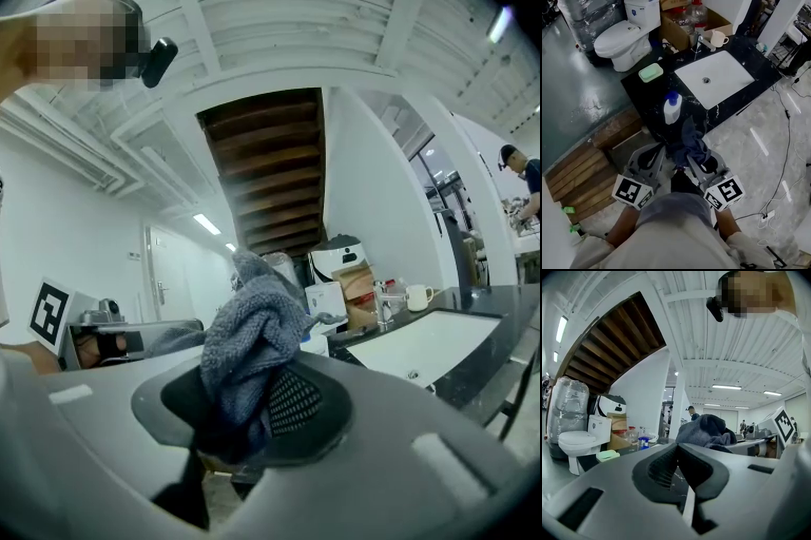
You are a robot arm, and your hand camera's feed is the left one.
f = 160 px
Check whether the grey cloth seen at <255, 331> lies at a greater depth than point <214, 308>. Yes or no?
no
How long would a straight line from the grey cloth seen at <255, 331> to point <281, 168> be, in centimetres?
about 207.2 centimetres
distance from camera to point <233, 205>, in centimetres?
about 194.8 centimetres
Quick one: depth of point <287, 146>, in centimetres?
about 154.5 centimetres
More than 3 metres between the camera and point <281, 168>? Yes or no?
no
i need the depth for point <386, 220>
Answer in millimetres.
about 1190 millimetres
